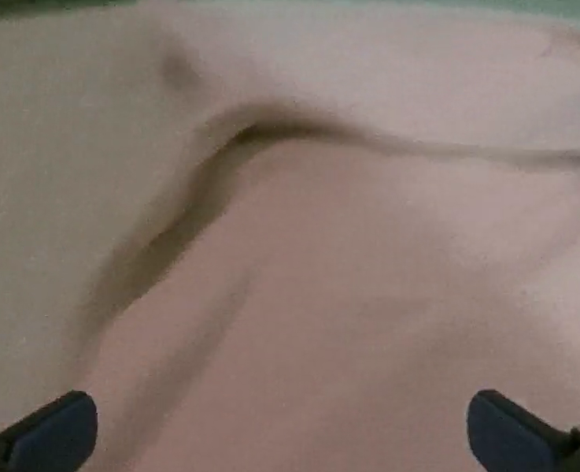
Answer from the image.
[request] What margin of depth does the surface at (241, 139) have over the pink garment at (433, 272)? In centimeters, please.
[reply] 8.2 centimetres
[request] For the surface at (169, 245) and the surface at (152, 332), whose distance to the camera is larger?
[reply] the surface at (169, 245)
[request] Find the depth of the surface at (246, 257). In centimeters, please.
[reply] 26.5 centimetres
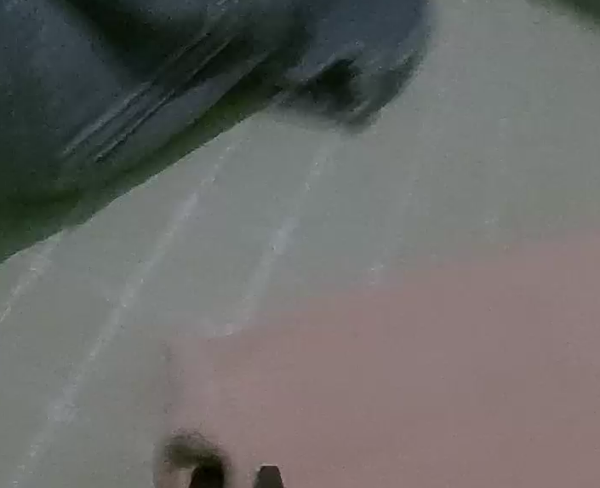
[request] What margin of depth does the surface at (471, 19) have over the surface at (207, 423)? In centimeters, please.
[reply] 21.0 centimetres
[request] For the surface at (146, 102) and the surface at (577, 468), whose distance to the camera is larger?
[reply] the surface at (146, 102)
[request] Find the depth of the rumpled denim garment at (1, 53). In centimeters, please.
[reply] 19.6 centimetres
